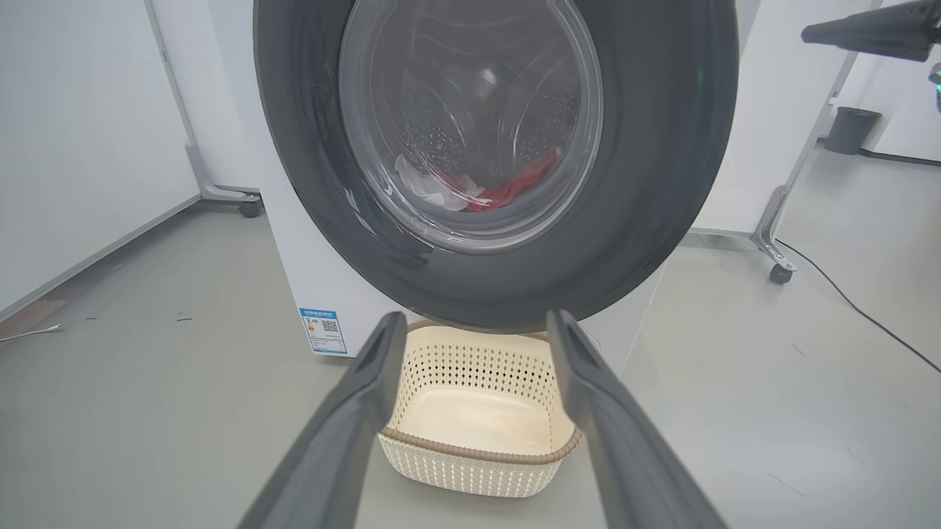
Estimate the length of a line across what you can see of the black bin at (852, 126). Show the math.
Actual size ≈ 29.7 cm
Edge pixels: (839, 152), (861, 110)
Size in pixels = √((861 - 839)² + (152 - 110)²) = 47 px
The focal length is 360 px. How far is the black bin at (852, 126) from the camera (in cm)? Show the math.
Depth = focal length · actual size / size in pixels = 360 · 29.7 / 47 = 227.5 cm
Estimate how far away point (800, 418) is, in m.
0.644
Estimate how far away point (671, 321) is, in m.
0.861
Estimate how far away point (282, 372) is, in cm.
67.7
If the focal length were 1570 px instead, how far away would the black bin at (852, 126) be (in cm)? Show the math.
Depth = focal length · actual size / size in pixels = 1570 · 29.7 / 47 = 992.1 cm
